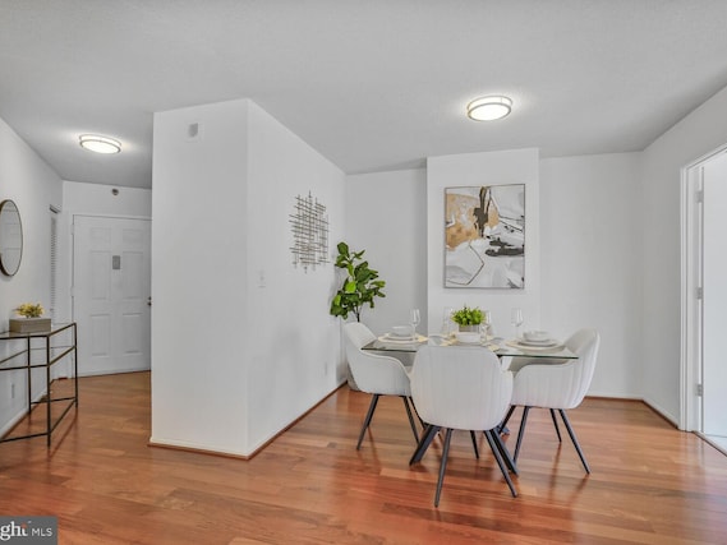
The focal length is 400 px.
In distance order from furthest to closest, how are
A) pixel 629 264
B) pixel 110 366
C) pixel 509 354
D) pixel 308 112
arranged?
1. pixel 110 366
2. pixel 629 264
3. pixel 308 112
4. pixel 509 354

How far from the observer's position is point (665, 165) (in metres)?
3.42

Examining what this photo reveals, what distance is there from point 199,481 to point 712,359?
3.81m

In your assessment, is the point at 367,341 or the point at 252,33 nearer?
the point at 252,33

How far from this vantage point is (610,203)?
3.99 meters

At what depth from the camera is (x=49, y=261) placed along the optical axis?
4528 mm

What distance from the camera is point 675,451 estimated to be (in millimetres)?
2745

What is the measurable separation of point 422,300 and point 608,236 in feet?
6.71

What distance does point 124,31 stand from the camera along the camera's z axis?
6.75 ft

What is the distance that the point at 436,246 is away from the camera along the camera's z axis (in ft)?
13.6

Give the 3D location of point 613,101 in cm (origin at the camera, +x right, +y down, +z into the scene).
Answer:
(179, -123, 280)

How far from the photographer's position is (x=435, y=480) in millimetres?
2425

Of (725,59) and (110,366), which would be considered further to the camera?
(110,366)

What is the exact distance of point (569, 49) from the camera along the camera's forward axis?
2163 millimetres

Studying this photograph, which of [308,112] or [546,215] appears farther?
[546,215]

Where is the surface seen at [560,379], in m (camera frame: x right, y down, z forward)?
(1.23, 0.67, 2.46)

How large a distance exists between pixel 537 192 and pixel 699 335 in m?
1.78

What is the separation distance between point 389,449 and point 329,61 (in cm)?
257

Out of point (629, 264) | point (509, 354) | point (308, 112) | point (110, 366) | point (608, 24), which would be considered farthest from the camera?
point (110, 366)

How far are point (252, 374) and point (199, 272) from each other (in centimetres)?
82

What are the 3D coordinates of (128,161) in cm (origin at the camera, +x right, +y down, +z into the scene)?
(-248, -118, 434)

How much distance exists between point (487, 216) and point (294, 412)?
8.53 ft

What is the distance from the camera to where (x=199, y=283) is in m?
2.92
